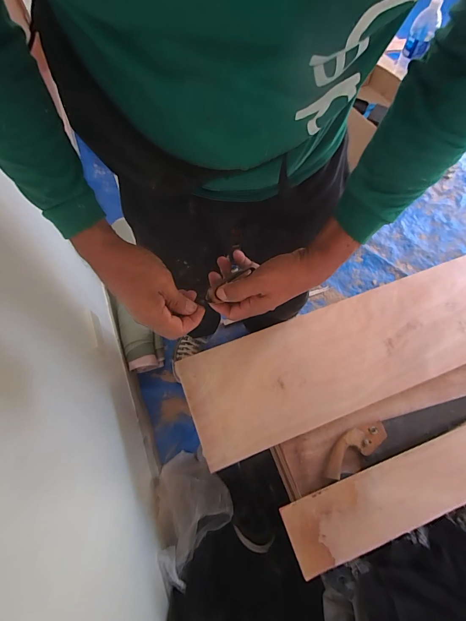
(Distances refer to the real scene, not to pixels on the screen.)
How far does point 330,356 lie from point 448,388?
30.5cm

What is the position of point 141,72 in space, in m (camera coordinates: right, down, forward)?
(-0.073, -0.190, 0.259)

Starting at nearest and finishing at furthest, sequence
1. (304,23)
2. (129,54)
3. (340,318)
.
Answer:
(304,23), (129,54), (340,318)

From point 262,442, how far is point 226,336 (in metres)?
0.479

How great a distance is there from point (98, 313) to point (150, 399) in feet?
1.143

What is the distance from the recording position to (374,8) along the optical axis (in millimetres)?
193

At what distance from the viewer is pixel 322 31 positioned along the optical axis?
0.676 feet

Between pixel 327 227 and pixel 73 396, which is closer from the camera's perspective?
pixel 327 227

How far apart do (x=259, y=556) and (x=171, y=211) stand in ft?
2.898

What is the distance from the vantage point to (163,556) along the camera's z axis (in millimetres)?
787

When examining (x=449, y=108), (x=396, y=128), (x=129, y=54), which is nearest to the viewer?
(x=129, y=54)

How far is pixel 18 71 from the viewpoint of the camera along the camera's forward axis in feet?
0.989

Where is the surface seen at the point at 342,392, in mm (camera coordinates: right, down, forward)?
(274, 206, 810)

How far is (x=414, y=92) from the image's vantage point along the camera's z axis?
0.329 meters

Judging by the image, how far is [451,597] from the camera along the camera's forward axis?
55.5 cm

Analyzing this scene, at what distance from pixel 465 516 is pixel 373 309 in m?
0.494

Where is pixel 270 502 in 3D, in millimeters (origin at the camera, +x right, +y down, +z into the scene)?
(109, 560, 941)

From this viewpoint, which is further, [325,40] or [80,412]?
[80,412]

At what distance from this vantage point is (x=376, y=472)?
26.49 inches

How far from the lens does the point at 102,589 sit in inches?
23.02

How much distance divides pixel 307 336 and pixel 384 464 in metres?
0.335

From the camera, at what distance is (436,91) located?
12.13 inches

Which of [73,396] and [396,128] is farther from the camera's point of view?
[73,396]
